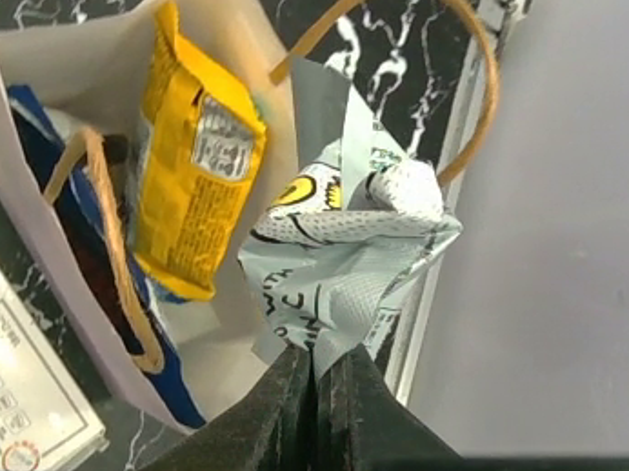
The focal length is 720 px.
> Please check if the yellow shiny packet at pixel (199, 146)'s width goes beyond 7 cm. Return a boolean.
False
